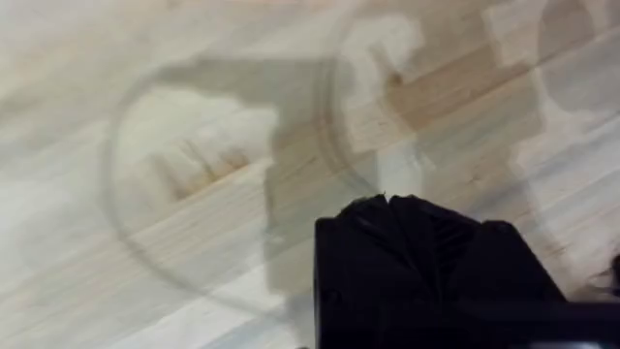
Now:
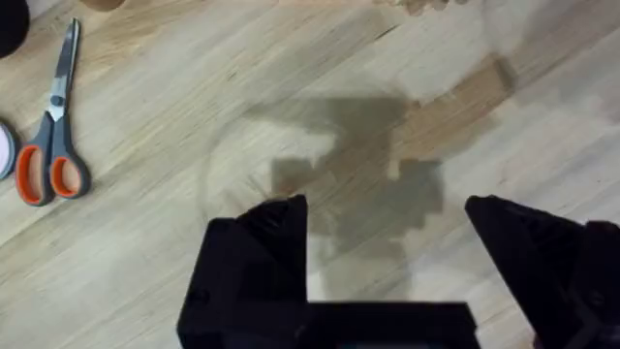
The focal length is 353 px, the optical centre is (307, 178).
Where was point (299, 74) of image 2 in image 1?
[267, 19]
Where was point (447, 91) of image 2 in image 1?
[433, 71]
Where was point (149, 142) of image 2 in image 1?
[50, 76]
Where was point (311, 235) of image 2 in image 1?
[259, 220]
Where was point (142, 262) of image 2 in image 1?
[29, 237]
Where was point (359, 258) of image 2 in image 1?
[312, 251]
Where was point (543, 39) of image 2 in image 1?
[538, 30]
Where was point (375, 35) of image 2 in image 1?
out of view
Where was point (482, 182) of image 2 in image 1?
[454, 179]
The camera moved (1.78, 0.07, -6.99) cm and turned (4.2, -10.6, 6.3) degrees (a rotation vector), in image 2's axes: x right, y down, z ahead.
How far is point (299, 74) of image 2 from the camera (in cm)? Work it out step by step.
Same point in image 1: (267, 19)
Lens distortion: small
With the camera's turn undone = (267, 19) rotated by (-4.2, 10.6, -6.3) degrees = (317, 52)
Parallax in y = 52 - 74 = -22 px
Pixels from centre = 52 - 178 = -126 px
Depth = (focal length * move down - pixels from centre * move ahead) / parallax = (353 * 0.07 - (-126) * (-6.99)) / (-22) = (24.71 - 880.74) / (-22) = -856.03 / (-22) = 38.9 cm
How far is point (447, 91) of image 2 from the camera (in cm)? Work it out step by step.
Same point in image 1: (433, 71)
Lens distortion: small
With the camera's turn undone = (433, 71) rotated by (-4.2, 10.6, -6.3) degrees = (496, 73)
Parallax in x = 496 - 447 = 49 px
Pixels from centre = 496 - 307 = 189 px
Depth = (focal length * move right - pixels from centre * move ahead) / parallax = (353 * 1.78 - 189 * (-6.99)) / 49 = (628.34 - (-1321.11)) / 49 = 1949.45 / 49 = 39.8 cm
